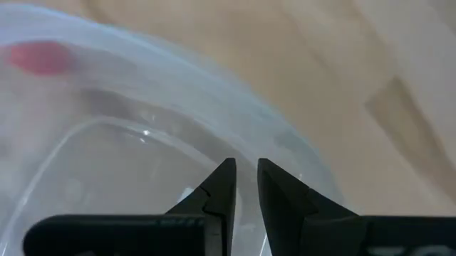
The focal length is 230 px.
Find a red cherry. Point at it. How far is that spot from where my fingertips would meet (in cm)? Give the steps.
Where the fingertips would meet: at (251, 170), depth: about 11.0 cm
Red cherry: at (41, 57), depth: about 11.9 cm
Ahead = object depth - fingertip depth = 11.9 - 11.0 = 0.9 cm
Right of the fingertips: about -10.8 cm
Down from the fingertips: about -5.7 cm
Straight-line distance = sqrt(ahead^2 + right^2 + down^2) = sqrt(0.9^2 + (-10.8)^2 + (-5.7)^2) = 12.2 cm
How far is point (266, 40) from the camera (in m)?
0.133
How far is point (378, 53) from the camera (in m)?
0.141
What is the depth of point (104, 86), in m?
0.122
